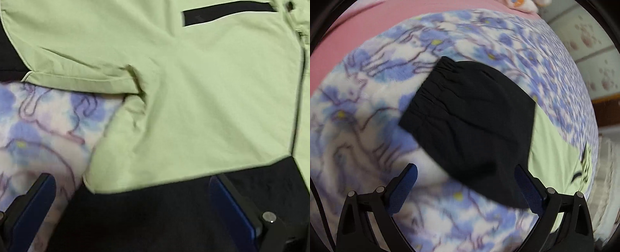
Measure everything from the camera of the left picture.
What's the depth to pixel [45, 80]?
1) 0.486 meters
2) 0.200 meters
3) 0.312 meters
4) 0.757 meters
2) 0.200 meters

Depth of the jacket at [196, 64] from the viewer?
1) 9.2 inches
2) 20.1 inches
1) 9.2 inches

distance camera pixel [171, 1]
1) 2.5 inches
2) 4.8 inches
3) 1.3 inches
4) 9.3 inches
4) 9.3 inches

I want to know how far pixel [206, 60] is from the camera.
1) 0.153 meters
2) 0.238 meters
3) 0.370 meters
2) 0.238 meters

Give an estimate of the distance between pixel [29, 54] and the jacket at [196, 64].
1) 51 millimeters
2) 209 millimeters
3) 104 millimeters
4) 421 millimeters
2) 209 millimeters

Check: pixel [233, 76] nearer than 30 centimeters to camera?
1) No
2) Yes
2) Yes

